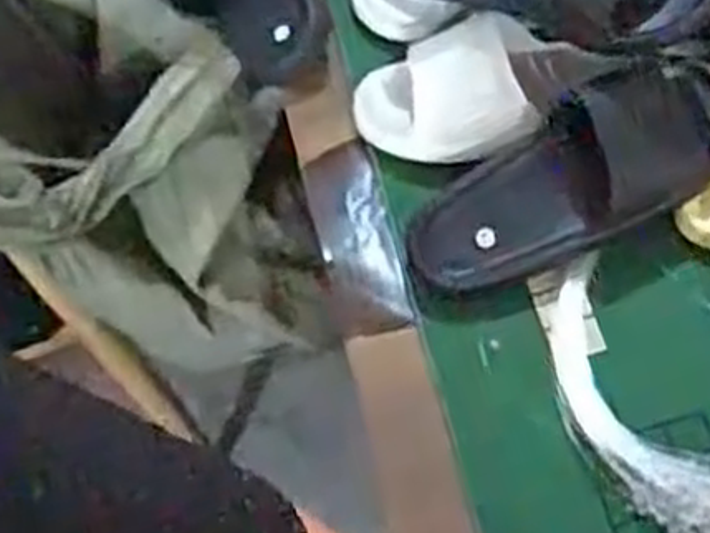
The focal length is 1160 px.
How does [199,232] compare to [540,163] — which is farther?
[199,232]

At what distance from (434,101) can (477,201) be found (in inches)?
3.69

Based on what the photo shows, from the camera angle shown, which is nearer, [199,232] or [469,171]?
[469,171]

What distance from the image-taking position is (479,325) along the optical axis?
85.5 cm

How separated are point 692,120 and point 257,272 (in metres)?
0.460

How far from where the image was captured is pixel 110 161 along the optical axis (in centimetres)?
105.3

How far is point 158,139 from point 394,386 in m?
0.339

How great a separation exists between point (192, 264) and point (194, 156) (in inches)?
3.95

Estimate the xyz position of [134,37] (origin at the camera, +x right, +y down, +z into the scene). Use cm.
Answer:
(-20.3, -21.7, 114.0)

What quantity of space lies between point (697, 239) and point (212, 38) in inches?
19.30

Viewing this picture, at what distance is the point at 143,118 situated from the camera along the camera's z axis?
42.21 inches

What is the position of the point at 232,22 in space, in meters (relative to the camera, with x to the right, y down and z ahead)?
(-0.109, -0.222, 1.082)

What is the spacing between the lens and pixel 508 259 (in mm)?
858

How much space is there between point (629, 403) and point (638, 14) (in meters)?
0.287

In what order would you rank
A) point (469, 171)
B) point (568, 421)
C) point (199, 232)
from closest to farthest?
point (568, 421), point (469, 171), point (199, 232)

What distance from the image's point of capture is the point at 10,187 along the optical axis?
103.2 cm

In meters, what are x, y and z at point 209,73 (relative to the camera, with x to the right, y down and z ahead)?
(-0.127, -0.174, 1.075)

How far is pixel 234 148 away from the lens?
3.653 feet

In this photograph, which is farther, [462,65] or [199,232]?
[199,232]

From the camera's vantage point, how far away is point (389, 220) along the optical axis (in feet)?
2.967

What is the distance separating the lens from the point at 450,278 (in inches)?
34.30

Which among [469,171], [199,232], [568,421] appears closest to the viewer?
[568,421]

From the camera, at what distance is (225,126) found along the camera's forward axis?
110.6 centimetres
